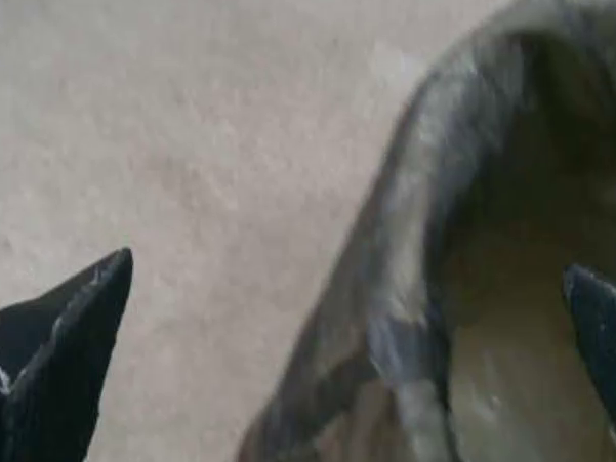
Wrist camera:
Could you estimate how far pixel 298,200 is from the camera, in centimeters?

43.0 cm

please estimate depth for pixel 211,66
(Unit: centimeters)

48.2 cm

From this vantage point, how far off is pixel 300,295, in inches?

15.4 in

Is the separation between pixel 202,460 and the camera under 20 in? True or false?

true

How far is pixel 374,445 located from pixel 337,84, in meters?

0.408 m

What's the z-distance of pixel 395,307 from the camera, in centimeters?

11.2 cm

